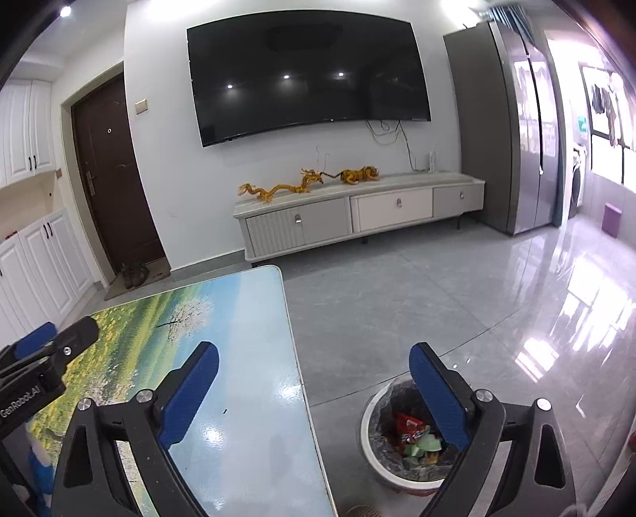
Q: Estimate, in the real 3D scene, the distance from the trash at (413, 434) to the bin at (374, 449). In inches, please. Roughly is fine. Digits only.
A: 4
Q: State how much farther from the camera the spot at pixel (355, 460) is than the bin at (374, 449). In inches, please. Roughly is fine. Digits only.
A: 7
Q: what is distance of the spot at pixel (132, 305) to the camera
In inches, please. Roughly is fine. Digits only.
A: 19
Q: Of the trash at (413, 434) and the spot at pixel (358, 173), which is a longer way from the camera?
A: spot at pixel (358, 173)
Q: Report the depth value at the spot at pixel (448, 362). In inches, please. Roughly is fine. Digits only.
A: 29
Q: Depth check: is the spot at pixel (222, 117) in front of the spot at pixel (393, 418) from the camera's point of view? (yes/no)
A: No.
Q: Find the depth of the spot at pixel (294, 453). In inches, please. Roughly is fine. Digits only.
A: 7
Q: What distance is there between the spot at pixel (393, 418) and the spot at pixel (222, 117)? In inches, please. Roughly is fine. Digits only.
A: 61
